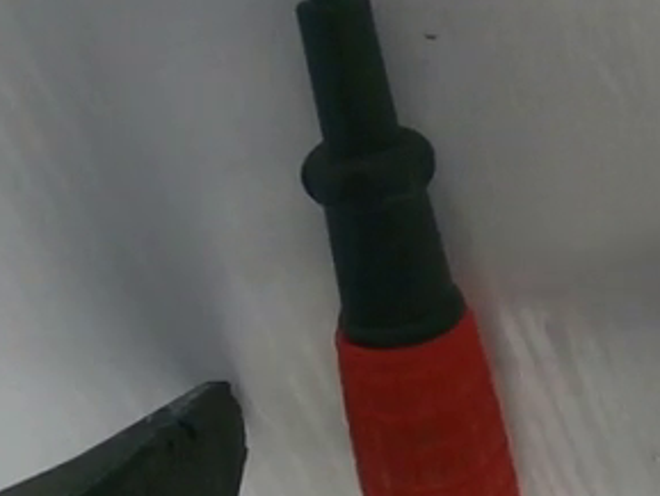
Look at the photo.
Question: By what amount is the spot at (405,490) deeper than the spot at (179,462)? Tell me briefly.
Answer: 0.021 m, approximately.

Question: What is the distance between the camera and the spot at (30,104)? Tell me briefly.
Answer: The spot at (30,104) sits about 0.141 m away.

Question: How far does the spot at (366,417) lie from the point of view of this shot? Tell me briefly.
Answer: That's 0.140 m.

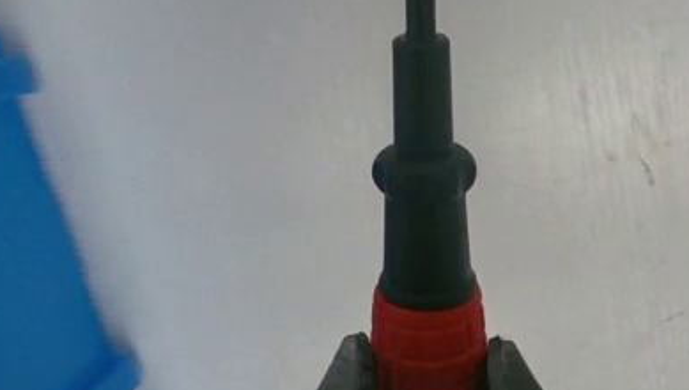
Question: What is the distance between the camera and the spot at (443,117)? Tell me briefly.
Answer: The spot at (443,117) sits about 0.115 m away.

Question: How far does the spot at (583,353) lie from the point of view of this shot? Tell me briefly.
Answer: That's 0.335 m.

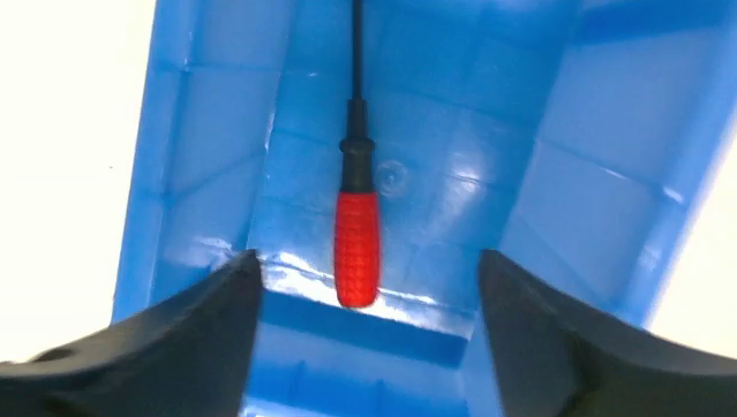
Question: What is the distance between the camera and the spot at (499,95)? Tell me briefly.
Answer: The spot at (499,95) sits about 0.238 m away.

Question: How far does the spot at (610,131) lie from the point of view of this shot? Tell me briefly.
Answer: That's 0.172 m.

